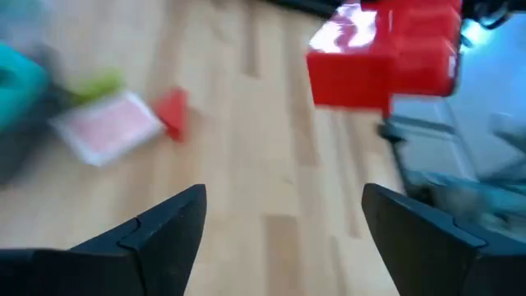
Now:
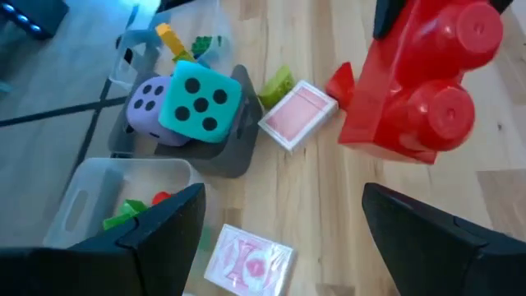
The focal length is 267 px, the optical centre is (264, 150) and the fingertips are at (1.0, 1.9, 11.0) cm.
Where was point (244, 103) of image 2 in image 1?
[37, 91]
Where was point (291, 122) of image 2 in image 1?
[102, 133]
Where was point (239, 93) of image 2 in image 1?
[33, 77]
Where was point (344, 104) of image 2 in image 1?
[170, 130]
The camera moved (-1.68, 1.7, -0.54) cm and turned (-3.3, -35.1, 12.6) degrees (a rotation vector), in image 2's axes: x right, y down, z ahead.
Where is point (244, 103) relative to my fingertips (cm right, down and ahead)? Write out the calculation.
Same point in image 1: (37, 91)
Lens distortion: small, but there's too little parallax to triangulate reliably
Depth by eye ≈ 32.9 cm
Right of the camera = (x − centre x) × depth ÷ focal length = (244 − 264) × 32.9 ÷ 267 = -2.5 cm
Down from the camera = (y − centre y) × depth ÷ focal length = (103 − 150) × 32.9 ÷ 267 = -5.8 cm
From the fingertips = (right, down, depth) − fingertips = (-2.5, -5.8, 32.9) − (1.0, 1.9, 11.0) = (-3.5, -7.7, 21.9) cm
Would the fingertips close on that exact spot? no
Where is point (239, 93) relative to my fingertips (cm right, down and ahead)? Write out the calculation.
Same point in image 1: (33, 77)
Lens distortion: small, but there's too little parallax to triangulate reliably
Depth by eye ≈ 31.5 cm
Right of the camera = (x − centre x) × depth ÷ focal length = (239 − 264) × 31.5 ÷ 267 = -2.9 cm
Down from the camera = (y − centre y) × depth ÷ focal length = (93 − 150) × 31.5 ÷ 267 = -6.7 cm
From the fingertips = (right, down, depth) − fingertips = (-2.9, -6.7, 31.5) − (1.0, 1.9, 11.0) = (-3.9, -8.6, 20.5) cm
Would the fingertips close on that exact spot? no
